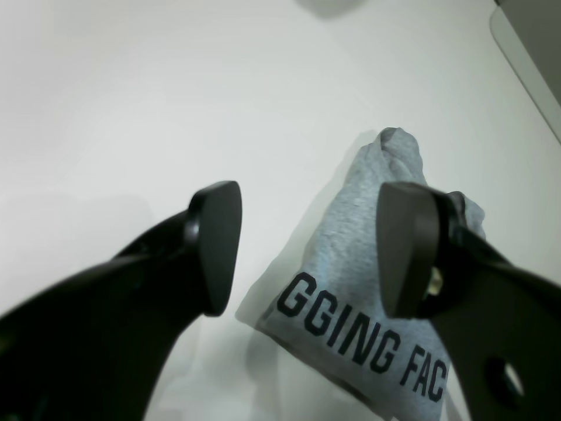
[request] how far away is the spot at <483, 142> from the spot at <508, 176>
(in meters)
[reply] around 0.062 m
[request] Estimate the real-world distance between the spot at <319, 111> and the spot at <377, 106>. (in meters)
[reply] around 0.072 m
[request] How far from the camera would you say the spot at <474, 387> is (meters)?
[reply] around 0.068 m
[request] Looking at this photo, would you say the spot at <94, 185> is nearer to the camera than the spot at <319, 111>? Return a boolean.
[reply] true
